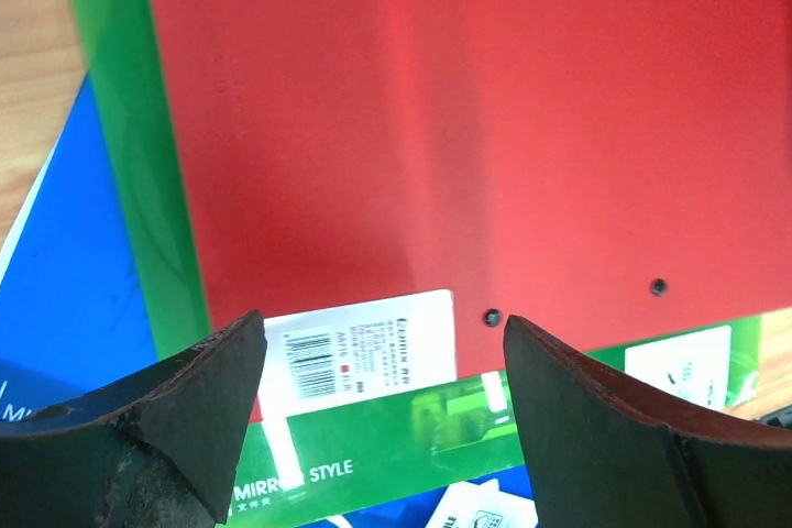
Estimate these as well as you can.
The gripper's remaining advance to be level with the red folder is 8 centimeters.
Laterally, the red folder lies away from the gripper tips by 7 centimeters to the right.
